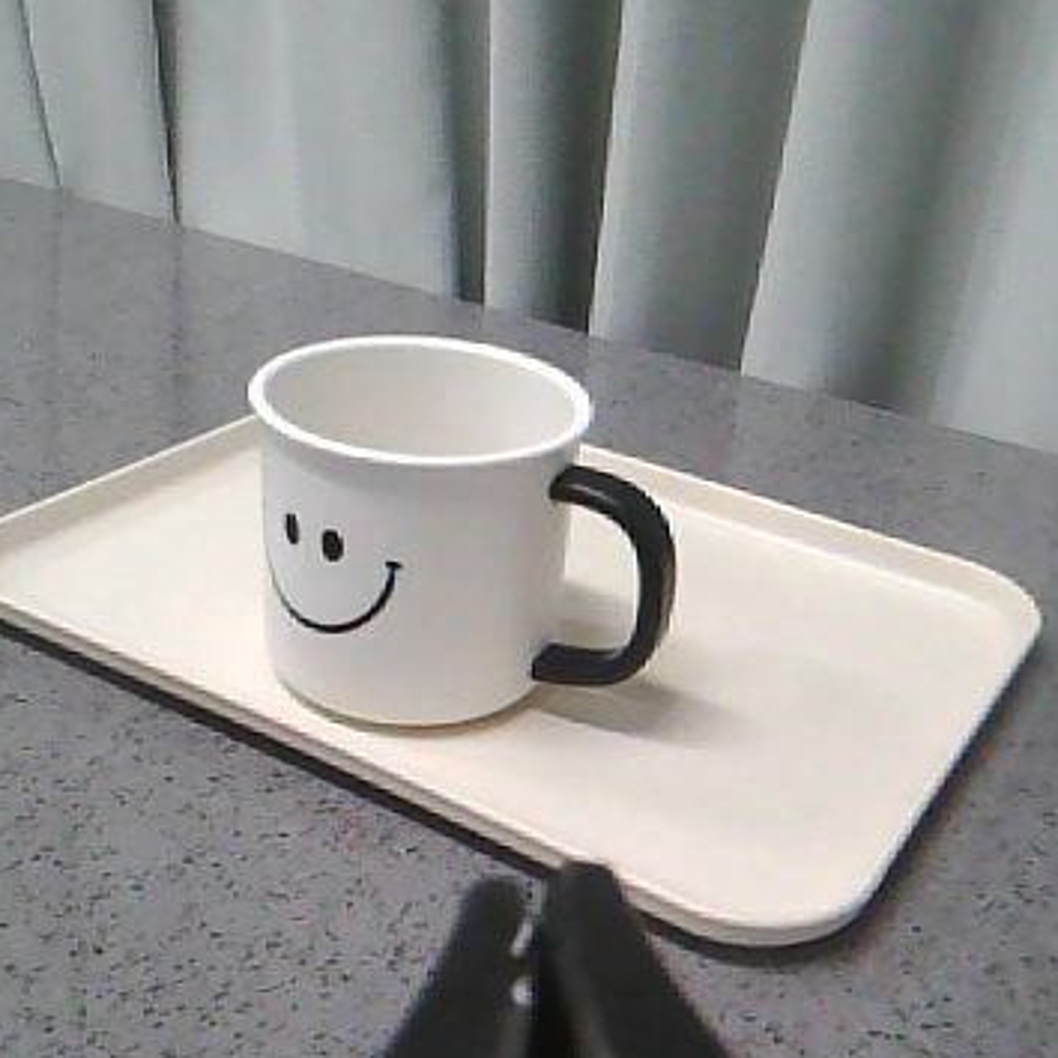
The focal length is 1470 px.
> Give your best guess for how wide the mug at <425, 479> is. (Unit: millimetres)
107
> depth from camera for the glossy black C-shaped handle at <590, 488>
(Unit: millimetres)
388
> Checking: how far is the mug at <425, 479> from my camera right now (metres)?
0.367
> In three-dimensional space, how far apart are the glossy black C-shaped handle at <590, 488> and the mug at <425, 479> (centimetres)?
4.7
